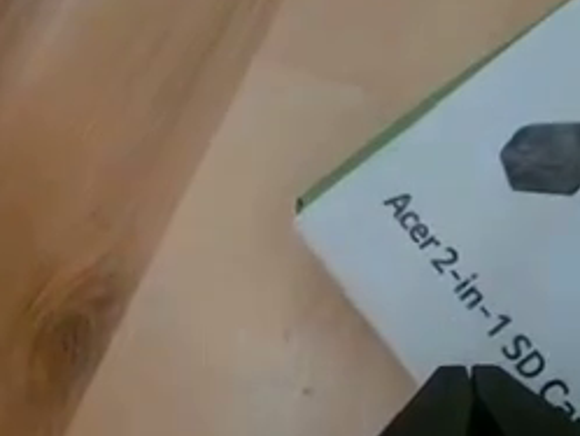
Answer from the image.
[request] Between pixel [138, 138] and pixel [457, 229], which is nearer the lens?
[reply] Pixel [457, 229].
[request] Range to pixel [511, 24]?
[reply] 14.1 centimetres.
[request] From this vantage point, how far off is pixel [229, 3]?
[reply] 15.7 centimetres.
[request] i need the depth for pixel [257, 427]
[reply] 12.9 centimetres.
